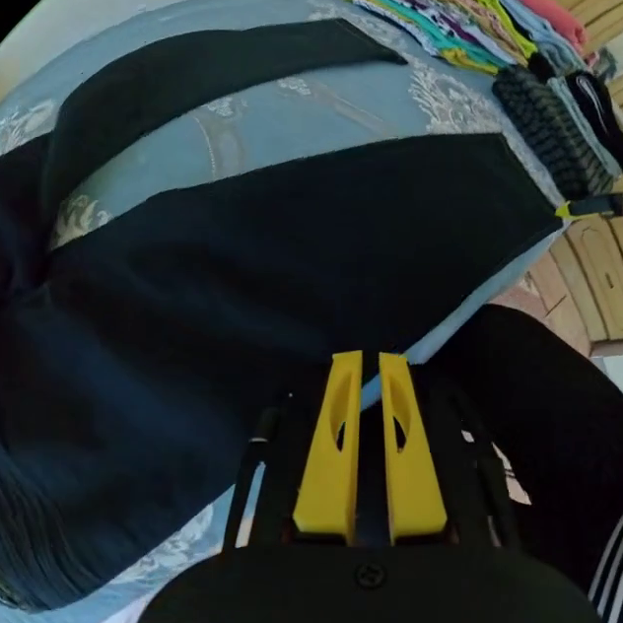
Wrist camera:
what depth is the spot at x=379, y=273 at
22.8 cm
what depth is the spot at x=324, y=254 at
22.4 cm
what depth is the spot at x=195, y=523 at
15.4 cm
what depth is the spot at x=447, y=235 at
25.6 cm
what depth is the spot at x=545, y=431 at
17.9 cm
